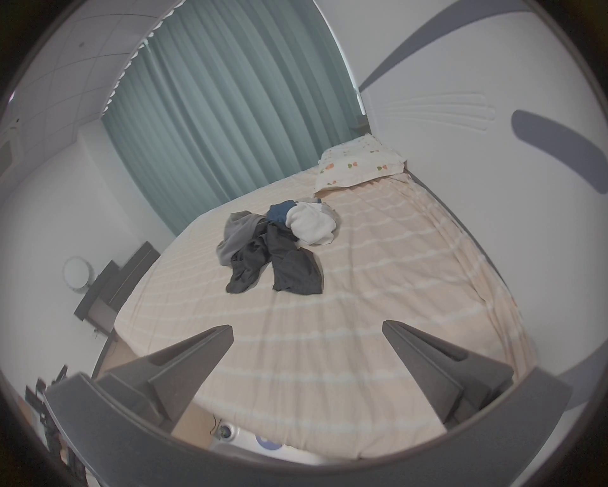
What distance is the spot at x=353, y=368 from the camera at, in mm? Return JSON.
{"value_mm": 220}
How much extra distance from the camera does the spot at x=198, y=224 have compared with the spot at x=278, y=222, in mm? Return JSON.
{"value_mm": 858}
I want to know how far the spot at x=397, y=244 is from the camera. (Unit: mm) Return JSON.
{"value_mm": 376}
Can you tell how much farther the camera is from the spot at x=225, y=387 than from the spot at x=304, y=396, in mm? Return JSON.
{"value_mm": 47}
